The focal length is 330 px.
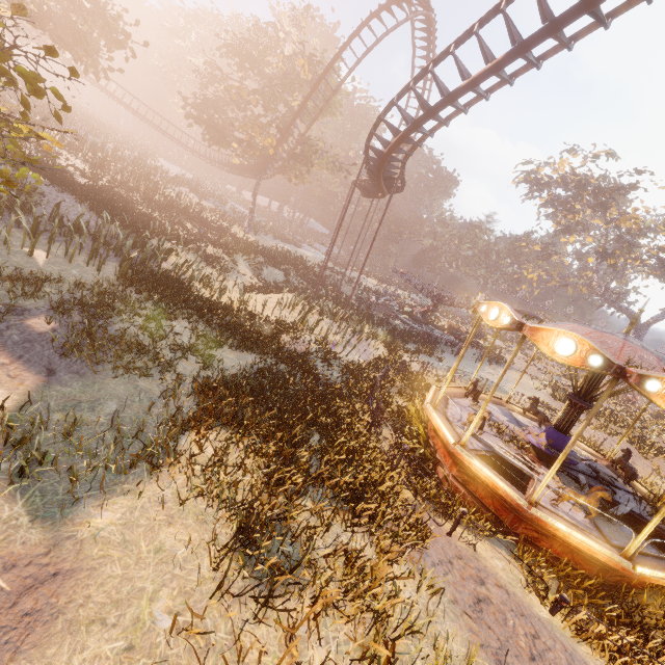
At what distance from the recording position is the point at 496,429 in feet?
36.7

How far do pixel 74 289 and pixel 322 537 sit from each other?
8.79 metres

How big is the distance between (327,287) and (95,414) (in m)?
28.0

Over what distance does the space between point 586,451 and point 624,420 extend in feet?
60.2

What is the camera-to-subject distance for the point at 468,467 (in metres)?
8.55

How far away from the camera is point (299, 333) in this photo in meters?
14.5

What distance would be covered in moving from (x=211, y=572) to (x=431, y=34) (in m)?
38.6

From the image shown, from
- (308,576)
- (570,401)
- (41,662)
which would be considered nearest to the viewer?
(41,662)

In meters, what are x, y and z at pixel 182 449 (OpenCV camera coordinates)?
(-2.46, 1.92, 5.45)

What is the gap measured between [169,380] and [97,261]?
7.00 metres

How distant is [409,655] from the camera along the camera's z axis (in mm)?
3867

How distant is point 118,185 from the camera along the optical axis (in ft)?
78.9

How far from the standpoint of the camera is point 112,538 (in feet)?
12.5

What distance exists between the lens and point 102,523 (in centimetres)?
393

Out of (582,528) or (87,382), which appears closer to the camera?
(87,382)

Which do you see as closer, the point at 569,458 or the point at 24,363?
the point at 24,363

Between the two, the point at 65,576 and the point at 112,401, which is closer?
the point at 65,576

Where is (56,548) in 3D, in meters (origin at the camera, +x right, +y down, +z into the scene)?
(-2.93, 2.29, 3.54)

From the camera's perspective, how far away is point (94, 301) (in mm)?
8578

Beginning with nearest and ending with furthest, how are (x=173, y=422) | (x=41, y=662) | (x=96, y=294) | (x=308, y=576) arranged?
(x=41, y=662) < (x=308, y=576) < (x=173, y=422) < (x=96, y=294)

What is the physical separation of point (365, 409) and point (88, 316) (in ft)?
29.4

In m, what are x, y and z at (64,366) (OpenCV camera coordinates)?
(-4.99, 0.63, 6.20)

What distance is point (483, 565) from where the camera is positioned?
6543mm
